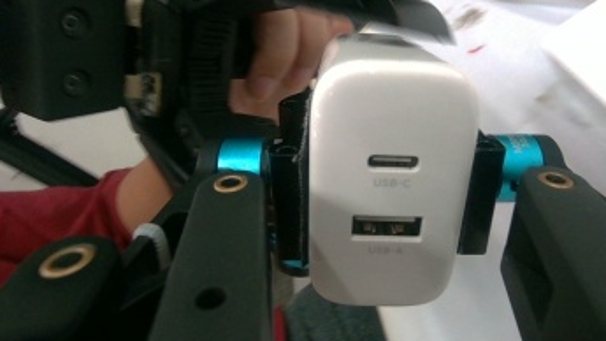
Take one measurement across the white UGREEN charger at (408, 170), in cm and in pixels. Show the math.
Physical size ~ 3.2 cm
Endpoints: (310, 170), (469, 170)
Apparent size = 469 - 310 = 159 px
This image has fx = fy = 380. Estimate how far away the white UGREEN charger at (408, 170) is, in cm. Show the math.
Distance = focal length * physical size / apparent size = 380 * 3.2 / 159 = 7.6 cm
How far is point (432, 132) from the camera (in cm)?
7.5
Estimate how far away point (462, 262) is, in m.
0.191
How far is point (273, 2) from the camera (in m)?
0.115
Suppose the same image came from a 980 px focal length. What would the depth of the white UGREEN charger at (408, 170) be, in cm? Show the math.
Distance = focal length * physical size / apparent size = 980 * 3.2 / 159 = 19.7 cm
